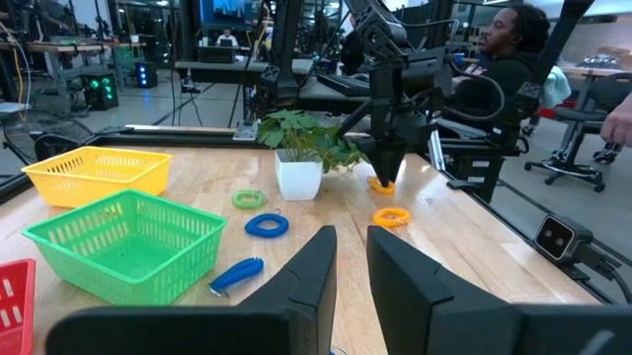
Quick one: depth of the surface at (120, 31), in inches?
around 182.1 inches
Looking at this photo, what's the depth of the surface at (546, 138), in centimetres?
around 425.9 centimetres
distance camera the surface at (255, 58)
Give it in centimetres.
around 116.8 centimetres
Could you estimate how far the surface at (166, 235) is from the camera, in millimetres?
around 369 millimetres
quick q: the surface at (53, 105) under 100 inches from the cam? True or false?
false
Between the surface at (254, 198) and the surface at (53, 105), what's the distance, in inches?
around 203.0 inches
